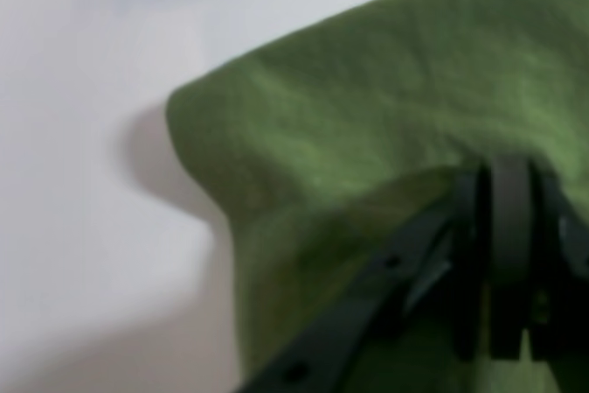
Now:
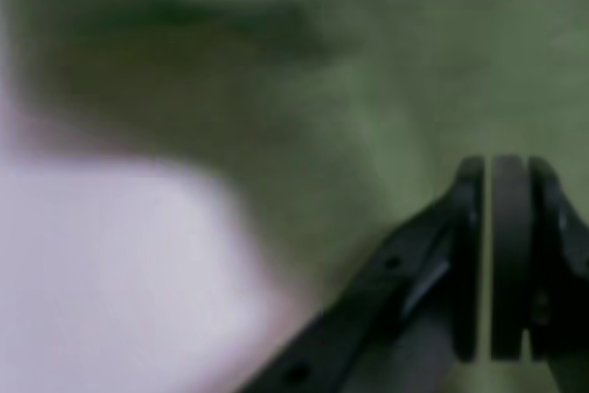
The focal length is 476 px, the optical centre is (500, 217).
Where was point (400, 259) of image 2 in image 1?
on the gripper
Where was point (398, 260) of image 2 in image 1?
on the gripper
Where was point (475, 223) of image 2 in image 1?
on the gripper
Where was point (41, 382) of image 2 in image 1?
out of view
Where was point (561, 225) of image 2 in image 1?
on the gripper
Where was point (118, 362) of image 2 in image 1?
out of view
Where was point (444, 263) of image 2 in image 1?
on the gripper
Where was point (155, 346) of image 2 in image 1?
out of view
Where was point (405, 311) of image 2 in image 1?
on the gripper
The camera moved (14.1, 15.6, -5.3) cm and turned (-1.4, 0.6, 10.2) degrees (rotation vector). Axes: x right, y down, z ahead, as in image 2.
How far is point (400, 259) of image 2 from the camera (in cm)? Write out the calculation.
Same point in image 1: it moves with the camera, so can't triangulate
Estimated depth ≈ 8.6 cm
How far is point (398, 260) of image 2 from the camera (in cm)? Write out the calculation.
Same point in image 1: it moves with the camera, so can't triangulate
Estimated depth ≈ 8.7 cm
